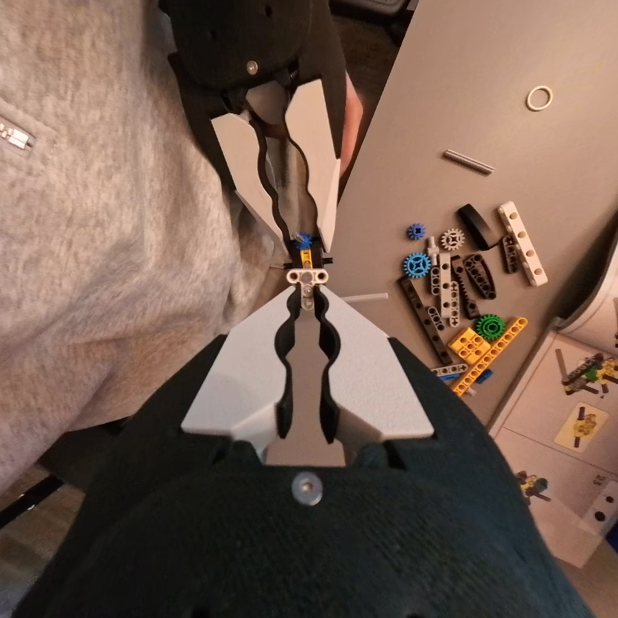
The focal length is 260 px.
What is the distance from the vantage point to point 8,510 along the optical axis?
17.09 inches

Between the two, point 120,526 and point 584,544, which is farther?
point 584,544

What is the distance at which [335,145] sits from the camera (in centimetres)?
15.8

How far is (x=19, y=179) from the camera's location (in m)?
0.12

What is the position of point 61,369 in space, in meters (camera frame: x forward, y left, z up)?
(0.176, 0.169, -0.041)

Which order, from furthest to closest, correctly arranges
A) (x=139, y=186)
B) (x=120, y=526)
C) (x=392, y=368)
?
(x=139, y=186) → (x=392, y=368) → (x=120, y=526)

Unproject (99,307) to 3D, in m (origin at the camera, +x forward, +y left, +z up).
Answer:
(0.176, 0.142, 0.001)

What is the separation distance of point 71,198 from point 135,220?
30 mm

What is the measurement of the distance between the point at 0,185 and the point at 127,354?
0.424 ft

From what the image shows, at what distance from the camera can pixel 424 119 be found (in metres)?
0.21

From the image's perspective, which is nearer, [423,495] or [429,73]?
[423,495]

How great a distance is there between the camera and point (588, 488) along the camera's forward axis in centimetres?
22.4

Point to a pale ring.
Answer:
[538, 97]

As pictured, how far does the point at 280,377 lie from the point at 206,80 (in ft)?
0.54

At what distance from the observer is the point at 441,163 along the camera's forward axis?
21.1 cm

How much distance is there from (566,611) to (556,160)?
27.1 cm

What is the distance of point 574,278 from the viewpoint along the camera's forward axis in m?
0.21

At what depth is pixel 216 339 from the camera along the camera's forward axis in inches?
3.68
